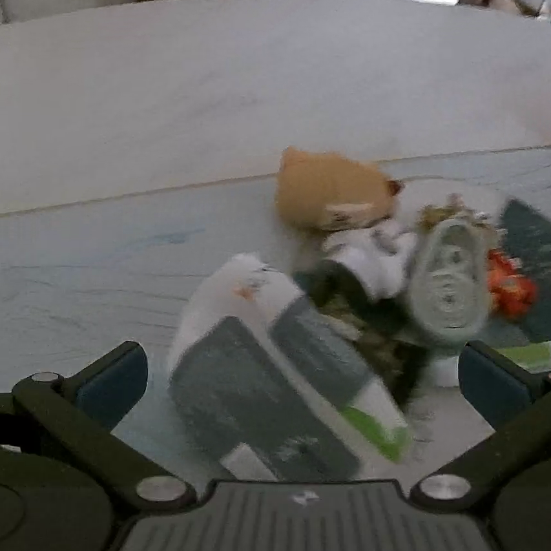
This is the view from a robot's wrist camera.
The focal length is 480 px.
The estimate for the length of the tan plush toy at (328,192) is 2.9 inches.
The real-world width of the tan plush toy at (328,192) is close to 1.8 inches.
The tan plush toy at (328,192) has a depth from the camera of 11.2 inches.
